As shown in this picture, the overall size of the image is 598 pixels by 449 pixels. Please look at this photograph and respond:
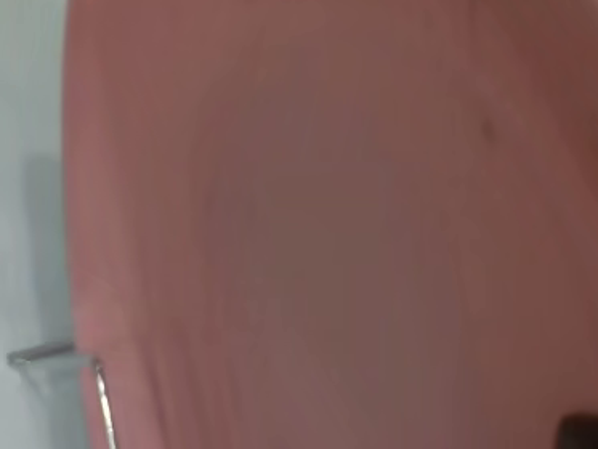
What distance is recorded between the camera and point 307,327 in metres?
0.22

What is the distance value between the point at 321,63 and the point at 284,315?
63mm

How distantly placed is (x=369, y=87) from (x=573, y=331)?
0.06 meters

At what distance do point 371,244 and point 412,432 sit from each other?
0.121 feet

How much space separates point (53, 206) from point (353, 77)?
176 millimetres

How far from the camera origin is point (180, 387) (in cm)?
27.3

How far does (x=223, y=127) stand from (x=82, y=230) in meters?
0.09

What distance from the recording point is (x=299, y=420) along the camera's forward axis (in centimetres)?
22.3

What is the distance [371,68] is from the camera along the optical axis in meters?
0.17

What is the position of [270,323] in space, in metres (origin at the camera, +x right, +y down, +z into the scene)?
(-0.007, 0.023, 0.229)

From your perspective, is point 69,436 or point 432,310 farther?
point 69,436

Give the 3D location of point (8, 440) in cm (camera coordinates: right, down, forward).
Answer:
(-9.1, 6.8, 30.3)

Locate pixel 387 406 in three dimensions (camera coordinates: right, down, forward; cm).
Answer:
(1.7, 3.6, 19.3)

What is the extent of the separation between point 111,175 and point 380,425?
12.0 cm

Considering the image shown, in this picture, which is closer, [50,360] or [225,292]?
[225,292]

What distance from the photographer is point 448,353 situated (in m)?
0.17

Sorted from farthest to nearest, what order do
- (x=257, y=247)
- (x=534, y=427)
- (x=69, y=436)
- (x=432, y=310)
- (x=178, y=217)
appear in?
(x=69, y=436) > (x=178, y=217) > (x=257, y=247) > (x=432, y=310) > (x=534, y=427)

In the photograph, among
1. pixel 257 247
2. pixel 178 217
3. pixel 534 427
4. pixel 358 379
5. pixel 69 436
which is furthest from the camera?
pixel 69 436

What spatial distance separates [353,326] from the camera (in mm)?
200

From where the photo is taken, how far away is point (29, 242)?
0.32 metres

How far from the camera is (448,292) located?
0.558 ft

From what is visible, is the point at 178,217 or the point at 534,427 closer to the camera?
the point at 534,427

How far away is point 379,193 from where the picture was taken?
0.18 meters
